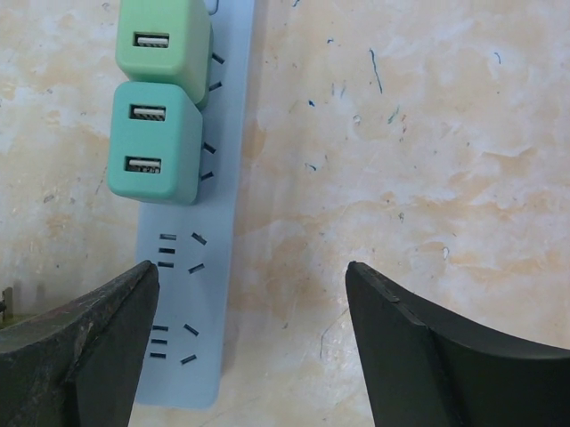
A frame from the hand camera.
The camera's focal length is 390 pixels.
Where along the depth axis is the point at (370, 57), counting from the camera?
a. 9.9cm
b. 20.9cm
b
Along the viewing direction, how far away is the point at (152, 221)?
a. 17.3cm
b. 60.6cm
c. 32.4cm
a
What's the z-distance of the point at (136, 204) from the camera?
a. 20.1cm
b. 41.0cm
a
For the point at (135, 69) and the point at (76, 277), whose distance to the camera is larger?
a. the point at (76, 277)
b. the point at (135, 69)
a
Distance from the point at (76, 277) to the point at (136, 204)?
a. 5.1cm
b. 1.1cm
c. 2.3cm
a
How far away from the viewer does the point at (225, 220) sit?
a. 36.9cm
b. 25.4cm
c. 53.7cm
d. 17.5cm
d
